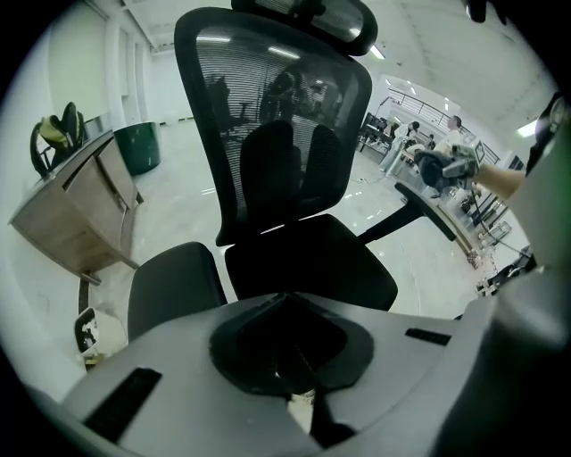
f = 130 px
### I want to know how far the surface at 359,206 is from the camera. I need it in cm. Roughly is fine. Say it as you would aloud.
one hundred fifty-nine centimetres

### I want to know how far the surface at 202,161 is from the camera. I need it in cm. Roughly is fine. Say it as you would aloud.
one hundred sixty-one centimetres

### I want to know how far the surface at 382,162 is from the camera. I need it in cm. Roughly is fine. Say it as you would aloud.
two hundred ninety-six centimetres

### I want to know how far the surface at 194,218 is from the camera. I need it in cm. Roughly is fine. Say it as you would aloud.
one hundred centimetres

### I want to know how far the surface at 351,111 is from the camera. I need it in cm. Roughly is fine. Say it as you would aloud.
twenty-seven centimetres

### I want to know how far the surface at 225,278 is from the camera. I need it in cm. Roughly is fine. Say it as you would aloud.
seventy-seven centimetres

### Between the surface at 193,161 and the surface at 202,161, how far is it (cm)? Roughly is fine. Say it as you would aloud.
fourteen centimetres

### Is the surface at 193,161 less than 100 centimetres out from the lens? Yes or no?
no

